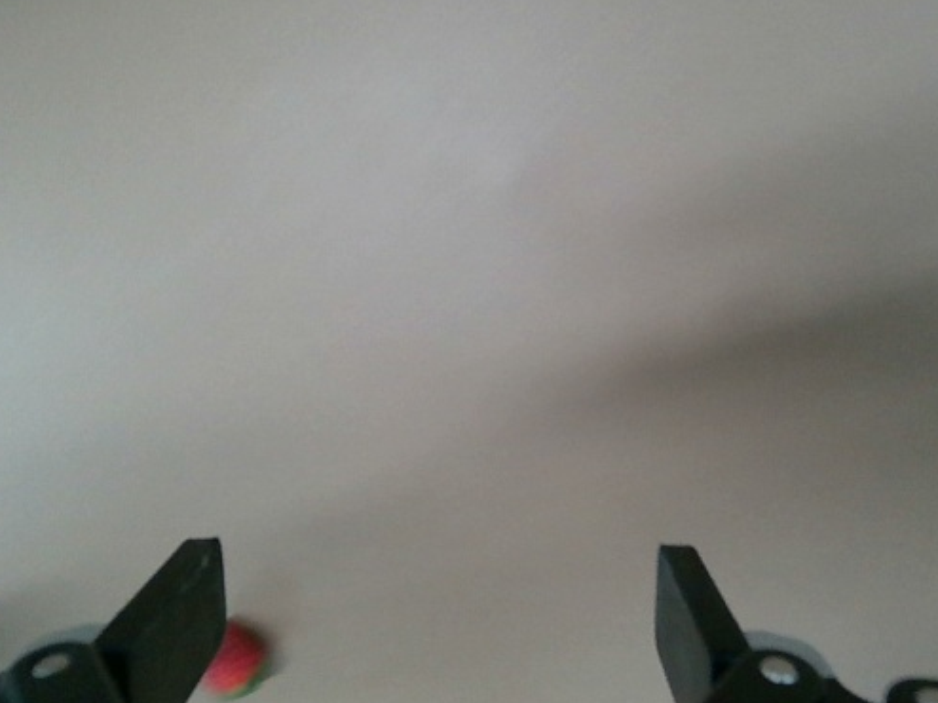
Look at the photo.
The gripper is lined up with the strawberry near (238,662) once it moves 0.127 m left and 0.170 m down.
Ignoring sideways offset, the strawberry near (238,662) is ahead of the fingertips along the tool axis by 0.217 m.
